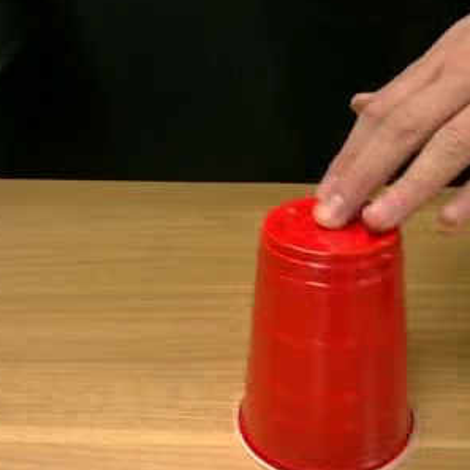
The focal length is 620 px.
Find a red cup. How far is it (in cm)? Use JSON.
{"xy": [325, 413], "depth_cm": 27.4}
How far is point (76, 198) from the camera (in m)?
0.572
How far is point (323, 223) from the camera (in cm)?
26.7
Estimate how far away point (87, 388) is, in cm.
34.9
